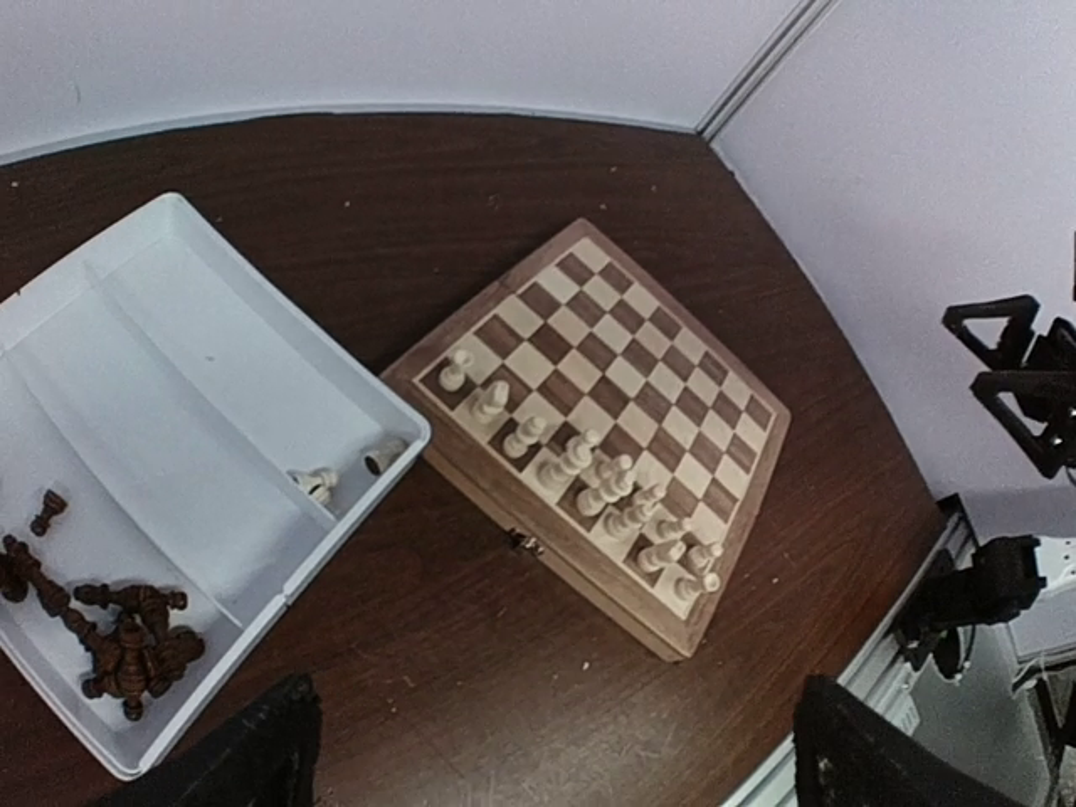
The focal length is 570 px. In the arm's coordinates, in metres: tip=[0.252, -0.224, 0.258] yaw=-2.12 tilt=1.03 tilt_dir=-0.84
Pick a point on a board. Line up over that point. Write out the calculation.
Board: at (592, 345)
Where the gripper would land: (373, 711)
Error right in the image ≈ 0.133 m
Error up in the image ≈ 0.282 m
Image right, in the arm's axes = (cos(yaw), sin(yaw)) = (cos(-2.12), sin(-2.12)) = (-0.522, -0.853)
Image up, in the arm's axes = (-sin(yaw), cos(yaw)) = (0.853, -0.522)
Move = error right * image right + error up * image up = 0.133 * (-0.522, -0.853) + 0.282 * (0.853, -0.522) = (0.171, -0.261) m
New position = tip + move = (0.252, -0.224) + (0.171, -0.261) = (0.423, -0.485) m
Length of the move = sqrt(0.171^2 + (-0.261)^2) = 0.312 m
Lined up to begin with (within 0.02 m)? 0.312 >= 0.02, so no
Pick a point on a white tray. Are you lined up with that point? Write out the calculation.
White tray: at (170, 387)
Where the gripper would land: (373, 711)
Error right in the image ≈ -0.162 m
Error up in the image ≈ 0.171 m
Image right, in the arm's axes = (cos(yaw), sin(yaw)) = (cos(-2.12), sin(-2.12)) = (-0.522, -0.853)
Image up, in the arm's axes = (-sin(yaw), cos(yaw)) = (0.853, -0.522)
Move = error right * image right + error up * image up = -0.162 * (-0.522, -0.853) + 0.171 * (0.853, -0.522) = (0.230, 0.049) m
New position = tip + move = (0.252, -0.224) + (0.230, 0.049) = (0.482, -0.175) m
Length of the move = sqrt(0.230^2 + 0.049^2) = 0.235 m
Lined up (within 0.02 m)? 0.235 >= 0.02, so no
